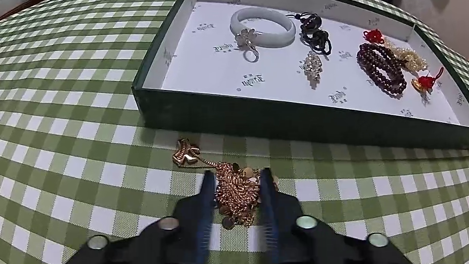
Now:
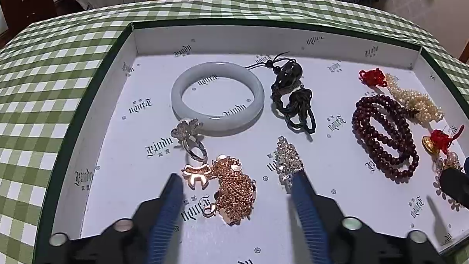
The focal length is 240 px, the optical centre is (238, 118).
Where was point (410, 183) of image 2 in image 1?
[400, 100]
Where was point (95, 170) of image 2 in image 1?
[173, 57]
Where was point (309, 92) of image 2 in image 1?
[326, 32]
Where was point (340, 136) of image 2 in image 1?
[348, 62]
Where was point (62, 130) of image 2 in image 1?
[138, 37]
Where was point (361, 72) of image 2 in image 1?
[365, 32]
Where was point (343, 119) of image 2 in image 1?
[350, 54]
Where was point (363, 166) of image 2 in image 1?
[364, 81]
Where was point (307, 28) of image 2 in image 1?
out of view
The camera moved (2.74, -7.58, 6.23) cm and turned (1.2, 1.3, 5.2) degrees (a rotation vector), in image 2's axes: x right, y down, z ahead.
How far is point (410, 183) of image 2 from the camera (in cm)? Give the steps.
In image 1: (400, 100)
Lens distortion: too large to triangulate
Depth by eye ≈ 13.8 cm
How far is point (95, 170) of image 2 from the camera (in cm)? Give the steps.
In image 1: (173, 57)
Lens distortion: too large to triangulate
Depth by eye ≈ 13.1 cm
